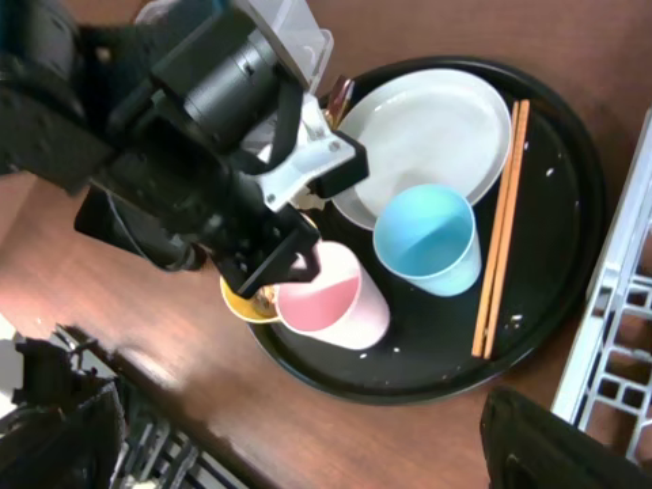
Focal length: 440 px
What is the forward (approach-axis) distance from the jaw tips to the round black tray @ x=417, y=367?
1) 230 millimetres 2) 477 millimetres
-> 1
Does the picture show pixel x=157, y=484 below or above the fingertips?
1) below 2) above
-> 1
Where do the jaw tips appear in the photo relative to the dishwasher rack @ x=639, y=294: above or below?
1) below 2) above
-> 1
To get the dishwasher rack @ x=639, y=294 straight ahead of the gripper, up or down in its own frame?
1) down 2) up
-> 1
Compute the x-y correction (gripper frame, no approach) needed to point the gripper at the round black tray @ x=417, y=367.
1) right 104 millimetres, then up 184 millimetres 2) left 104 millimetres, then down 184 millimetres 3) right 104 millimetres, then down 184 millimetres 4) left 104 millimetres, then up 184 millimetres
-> 3
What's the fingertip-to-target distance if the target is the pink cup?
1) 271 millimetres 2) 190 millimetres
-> 1
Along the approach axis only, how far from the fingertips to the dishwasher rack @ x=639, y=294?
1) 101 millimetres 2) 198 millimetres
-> 2
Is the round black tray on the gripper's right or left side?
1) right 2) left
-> 1
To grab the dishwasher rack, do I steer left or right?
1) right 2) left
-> 1
